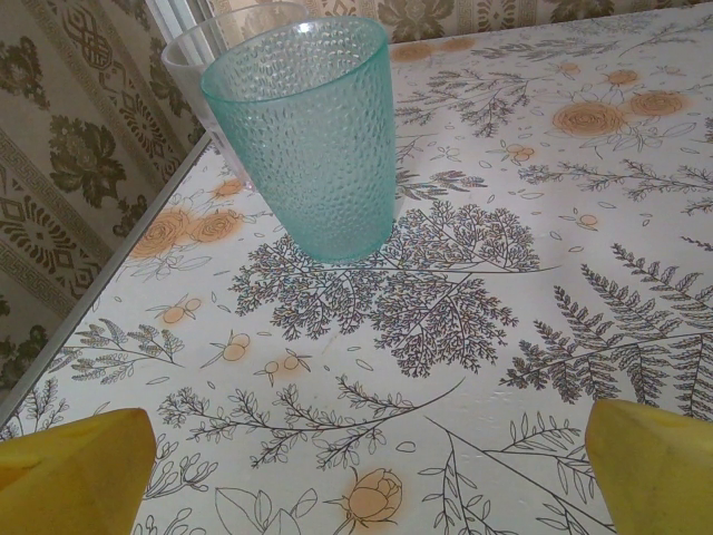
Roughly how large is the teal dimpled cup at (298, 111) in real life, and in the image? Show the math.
True size ≈ 11.0 cm
Endpoints: (289, 25), (315, 257)
Apparent size = √((315 − 289)² + (257 − 25)²) = 233 px
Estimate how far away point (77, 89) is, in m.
0.327
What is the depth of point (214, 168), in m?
0.320
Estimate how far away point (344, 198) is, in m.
0.190
